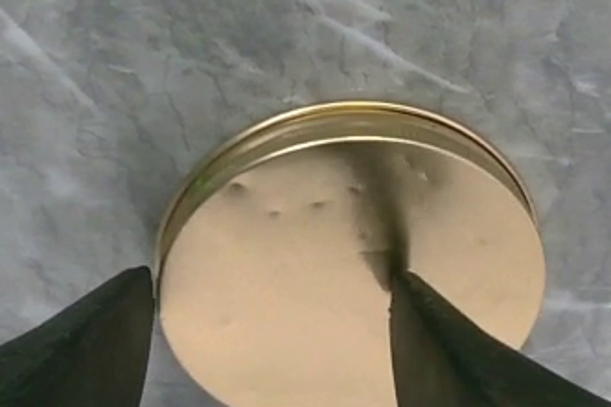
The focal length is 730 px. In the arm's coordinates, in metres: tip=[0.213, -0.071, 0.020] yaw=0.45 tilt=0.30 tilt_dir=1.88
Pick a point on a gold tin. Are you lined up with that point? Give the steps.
Gold tin: at (284, 231)
Where the gripper would land: (266, 284)
Gap right in the picture ≈ 0.003 m
Gap up in the picture ≈ 0.014 m
Picture right, in the arm's axes = (cos(yaw), sin(yaw)) = (cos(0.45), sin(0.45)) = (0.900, 0.435)
Picture up, in the arm's axes = (-sin(yaw), cos(yaw)) = (-0.435, 0.900)
Move = gap right · picture right + gap up · picture up = 0.003 · (0.900, 0.435) + 0.014 · (-0.435, 0.900) = (-0.003, 0.014) m
Goal = tip + move = (0.213, -0.071) + (-0.003, 0.014) = (0.210, -0.057) m
Distance to move = √((-0.003)² + 0.014²) = 0.014 m
Lined up (within 0.02 m)? 0.014 < 0.02, so yes
